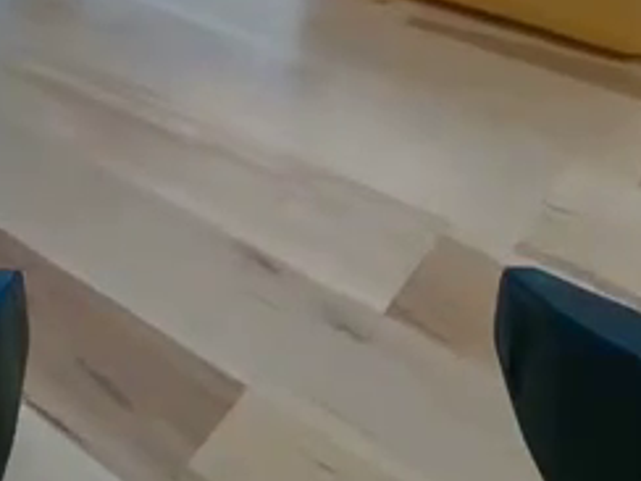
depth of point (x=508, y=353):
11.0 centimeters
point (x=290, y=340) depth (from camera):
26.8 centimeters
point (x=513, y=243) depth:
29.2 centimeters
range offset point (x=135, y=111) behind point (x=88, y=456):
9.6 centimeters
